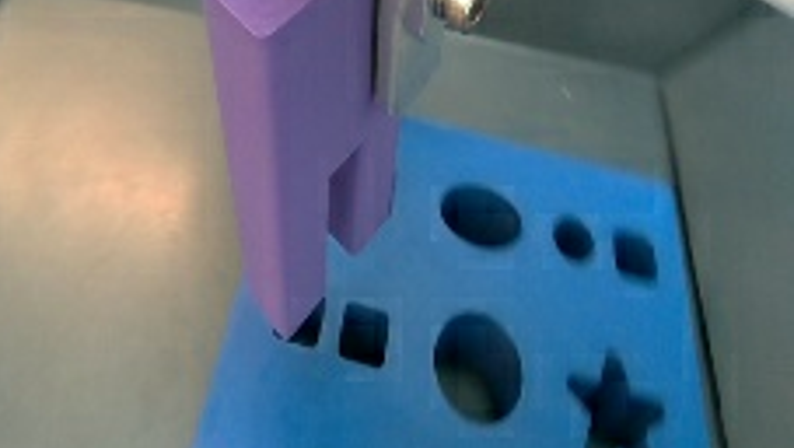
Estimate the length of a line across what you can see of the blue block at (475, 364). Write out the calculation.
True size ≈ 23.4 cm
Edge pixels: (222, 364), (697, 364)
Size in pixels = 697 - 222 = 475 px
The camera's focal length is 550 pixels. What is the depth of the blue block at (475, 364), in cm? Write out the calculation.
Depth = focal length × true size / size in pixels = 550 × 23.4 / 475 = 27.1 cm
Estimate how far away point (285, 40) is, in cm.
11.7
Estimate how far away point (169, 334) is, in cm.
31.7
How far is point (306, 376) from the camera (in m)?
0.258
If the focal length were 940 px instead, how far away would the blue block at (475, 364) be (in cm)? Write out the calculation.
Depth = focal length × true size / size in pixels = 940 × 23.4 / 475 = 46.3 cm
